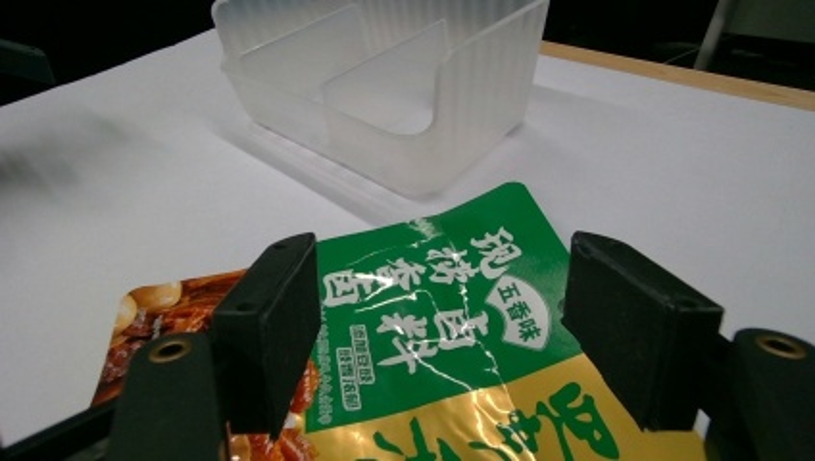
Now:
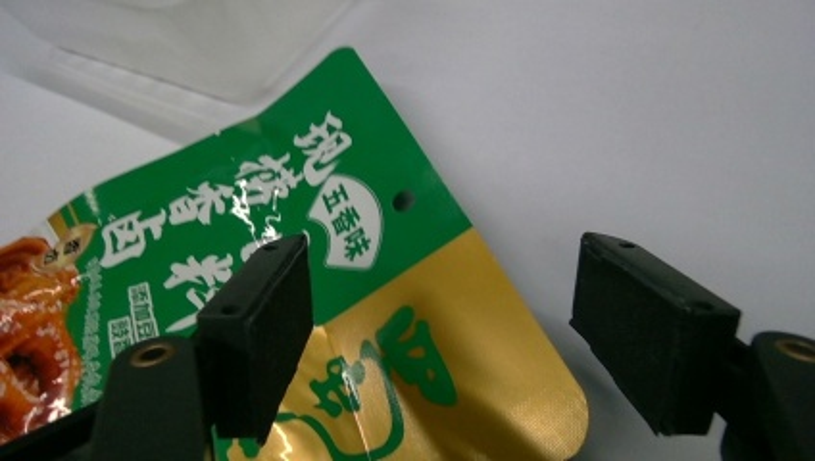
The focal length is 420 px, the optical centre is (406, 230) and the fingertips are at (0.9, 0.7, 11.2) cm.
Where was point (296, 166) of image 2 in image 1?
[474, 261]
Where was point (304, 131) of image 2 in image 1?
[480, 236]
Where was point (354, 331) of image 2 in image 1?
[530, 393]
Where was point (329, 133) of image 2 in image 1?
[502, 242]
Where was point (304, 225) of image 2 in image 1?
[483, 308]
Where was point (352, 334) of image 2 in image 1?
[528, 395]
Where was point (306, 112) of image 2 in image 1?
[481, 222]
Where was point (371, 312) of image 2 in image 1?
[545, 382]
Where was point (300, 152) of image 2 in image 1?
[477, 252]
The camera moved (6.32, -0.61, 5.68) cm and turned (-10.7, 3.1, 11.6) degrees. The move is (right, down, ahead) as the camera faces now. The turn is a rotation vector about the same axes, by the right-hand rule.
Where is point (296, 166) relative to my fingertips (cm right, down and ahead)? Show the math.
In image 1: (474, 261)
Lens distortion: small
Corrected for the turn = (474, 261) rotated by (10.7, -3.1, -11.6) degrees = (448, 171)
Shift in x = 448 - 296 = 152 px
Pixels from centre = 448 - 406 = 42 px
Depth = (focal length · move right - pixels from centre · move ahead) / shift = (420 · 6.32 - 42 · 5.68) / 152 = (2654.4 - 238.56) / 152 = 2415.84 / 152 = 15.9 cm
Right of the camera = (x - centre x) · depth / focal length = (296 - 406) · 15.9 / 420 = -4.2 cm
Down from the camera = (y - centre y) · depth / focal length = (166 - 230) · 15.9 / 420 = -2.4 cm
Offset = (right, down, depth) - fingertips = (-4.2, -2.4, 15.9) - (0.9, 0.7, 11.2) = (-5.1, -3.1, 4.7) cm
Would closing now pinch that exact spot? no
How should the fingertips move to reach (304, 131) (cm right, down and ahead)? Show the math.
In image 1: (480, 236)
Lens distortion: small
Corrected for the turn = (480, 236) rotated by (10.7, -3.1, -11.6) degrees = (450, 145)
Shift in x = 450 - 304 = 146 px
Pixels from centre = 450 - 406 = 44 px
Depth = (focal length · move right - pixels from centre · move ahead) / shift = (420 · 6.32 - 44 · 5.68) / 146 = (2654.4 - 249.92) / 146 = 2404.48 / 146 = 16.5 cm
Right of the camera = (x - centre x) · depth / focal length = (304 - 406) · 16.5 / 420 = -4.0 cm
Down from the camera = (y - centre y) · depth / focal length = (131 - 230) · 16.5 / 420 = -3.9 cm
Offset = (right, down, depth) - fingertips = (-4.0, -3.9, 16.5) - (0.9, 0.7, 11.2) = (-4.9, -4.6, 5.3) cm
Would closing now pinch that exact spot? no
